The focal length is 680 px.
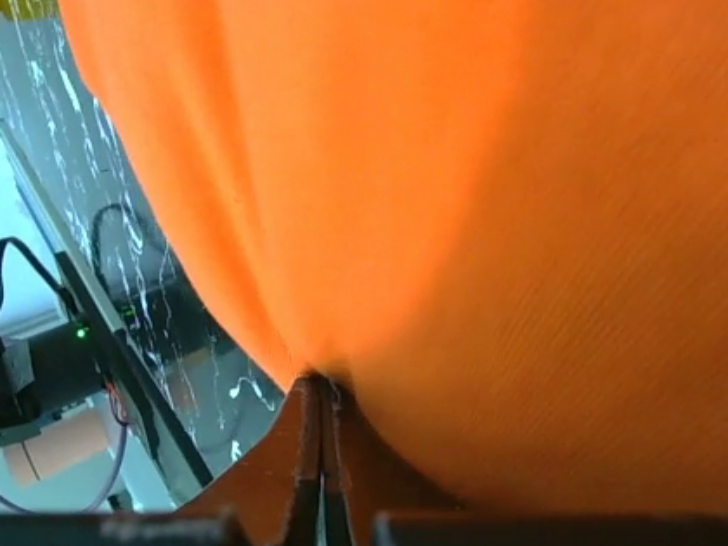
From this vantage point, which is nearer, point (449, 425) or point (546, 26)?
point (546, 26)

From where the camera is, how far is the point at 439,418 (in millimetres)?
112

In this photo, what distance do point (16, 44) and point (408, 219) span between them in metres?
0.40

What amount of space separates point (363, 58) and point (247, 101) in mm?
37

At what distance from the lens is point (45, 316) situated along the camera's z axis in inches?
33.64

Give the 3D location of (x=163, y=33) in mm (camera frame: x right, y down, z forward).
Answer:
(-43, -52, 147)

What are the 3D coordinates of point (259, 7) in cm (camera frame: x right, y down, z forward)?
(-1.8, -4.4, 11.5)

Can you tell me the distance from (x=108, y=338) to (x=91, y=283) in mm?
46

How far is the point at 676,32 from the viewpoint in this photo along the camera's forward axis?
67 millimetres

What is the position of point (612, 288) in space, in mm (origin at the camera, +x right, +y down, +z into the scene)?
(29, 2, 80)

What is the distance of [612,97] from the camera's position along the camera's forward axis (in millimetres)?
73

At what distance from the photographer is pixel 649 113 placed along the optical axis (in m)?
0.07

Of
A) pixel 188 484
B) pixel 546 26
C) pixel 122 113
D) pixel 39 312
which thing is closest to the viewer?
pixel 546 26

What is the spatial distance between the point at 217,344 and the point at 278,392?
0.05 meters

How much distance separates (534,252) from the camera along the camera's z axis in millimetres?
87

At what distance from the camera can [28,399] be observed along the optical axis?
493 millimetres

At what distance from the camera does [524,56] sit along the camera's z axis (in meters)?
0.08

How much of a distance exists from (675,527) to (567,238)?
0.05 metres

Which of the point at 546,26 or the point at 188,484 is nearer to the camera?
the point at 546,26

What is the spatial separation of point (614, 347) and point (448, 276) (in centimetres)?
2.7

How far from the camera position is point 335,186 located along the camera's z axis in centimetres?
11.7

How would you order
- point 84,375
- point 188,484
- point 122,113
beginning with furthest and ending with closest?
point 84,375, point 188,484, point 122,113

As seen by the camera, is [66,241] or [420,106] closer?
[420,106]
